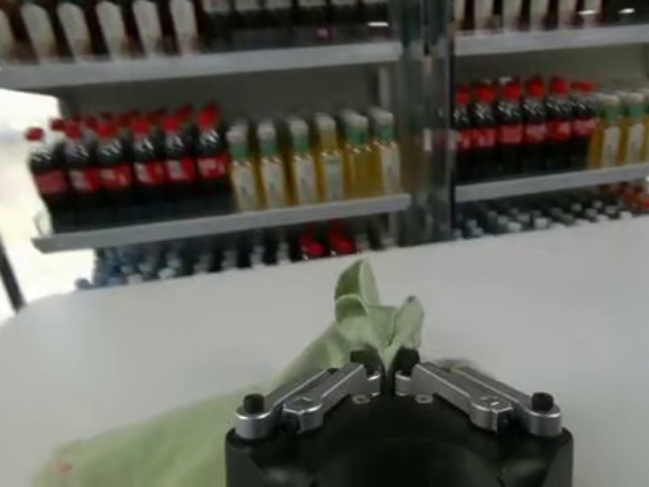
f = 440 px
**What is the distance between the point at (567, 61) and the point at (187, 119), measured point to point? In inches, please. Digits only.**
48.0

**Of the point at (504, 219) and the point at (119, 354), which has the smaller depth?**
point at (119, 354)

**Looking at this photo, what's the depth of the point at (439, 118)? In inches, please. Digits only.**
37.6

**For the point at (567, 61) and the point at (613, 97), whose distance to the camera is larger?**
point at (567, 61)

